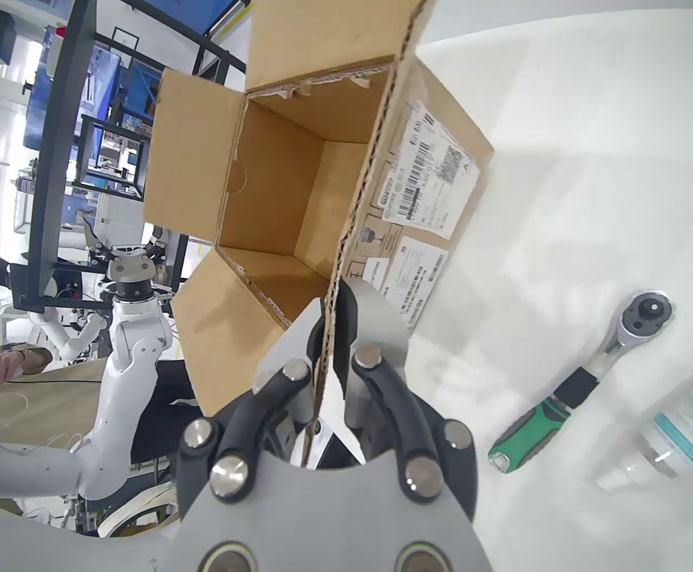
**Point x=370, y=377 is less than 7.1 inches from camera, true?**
Yes

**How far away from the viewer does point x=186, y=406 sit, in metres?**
0.776

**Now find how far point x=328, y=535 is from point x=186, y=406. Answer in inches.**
36.0

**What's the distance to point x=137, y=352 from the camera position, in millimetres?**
499

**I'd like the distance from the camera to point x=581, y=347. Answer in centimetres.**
22.2

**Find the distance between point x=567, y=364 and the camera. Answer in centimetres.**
22.8

